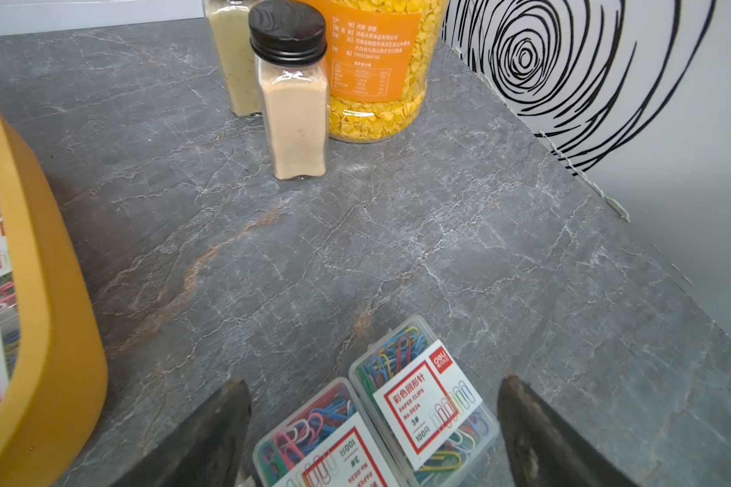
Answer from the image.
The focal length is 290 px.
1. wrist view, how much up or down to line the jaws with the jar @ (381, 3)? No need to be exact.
Up: 120mm.
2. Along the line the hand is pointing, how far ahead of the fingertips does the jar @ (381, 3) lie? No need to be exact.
153mm.
